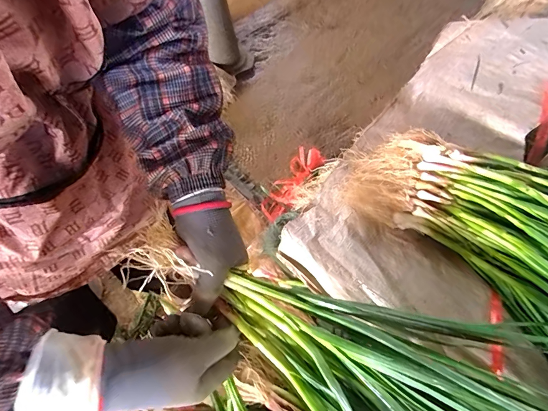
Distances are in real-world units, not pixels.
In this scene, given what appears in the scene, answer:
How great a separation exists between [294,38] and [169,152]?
75.64 inches

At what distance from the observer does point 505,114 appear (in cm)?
57.1

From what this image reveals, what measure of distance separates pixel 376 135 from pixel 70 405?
592 millimetres

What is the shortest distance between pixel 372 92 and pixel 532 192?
1.402 m

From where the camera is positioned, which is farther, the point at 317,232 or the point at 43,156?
the point at 317,232

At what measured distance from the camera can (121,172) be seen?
518mm

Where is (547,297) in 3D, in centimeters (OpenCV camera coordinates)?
(34.2, 11.5, 43.4)

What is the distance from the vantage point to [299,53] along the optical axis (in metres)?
1.927

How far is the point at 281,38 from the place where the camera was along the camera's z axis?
2.028 metres

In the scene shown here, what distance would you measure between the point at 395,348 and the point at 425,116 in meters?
0.506

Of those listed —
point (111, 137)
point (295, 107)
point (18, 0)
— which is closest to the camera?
point (18, 0)

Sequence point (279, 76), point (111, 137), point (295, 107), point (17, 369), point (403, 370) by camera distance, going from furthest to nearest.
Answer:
point (279, 76) > point (295, 107) > point (111, 137) > point (403, 370) > point (17, 369)

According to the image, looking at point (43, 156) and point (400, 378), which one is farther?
point (43, 156)

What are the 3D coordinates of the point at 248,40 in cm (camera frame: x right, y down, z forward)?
(-13.9, -93.2, 196.5)

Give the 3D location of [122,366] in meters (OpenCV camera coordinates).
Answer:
(-0.119, 0.127, 0.282)

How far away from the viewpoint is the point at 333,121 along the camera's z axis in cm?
159.2

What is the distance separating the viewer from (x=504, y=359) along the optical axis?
1.364 feet

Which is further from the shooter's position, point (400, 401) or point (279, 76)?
point (279, 76)

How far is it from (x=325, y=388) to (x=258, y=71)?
68.07 inches

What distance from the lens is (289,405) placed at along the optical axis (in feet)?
1.413

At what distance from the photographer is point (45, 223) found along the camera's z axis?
41.6cm

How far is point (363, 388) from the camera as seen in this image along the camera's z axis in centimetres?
34.9

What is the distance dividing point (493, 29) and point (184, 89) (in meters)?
0.643
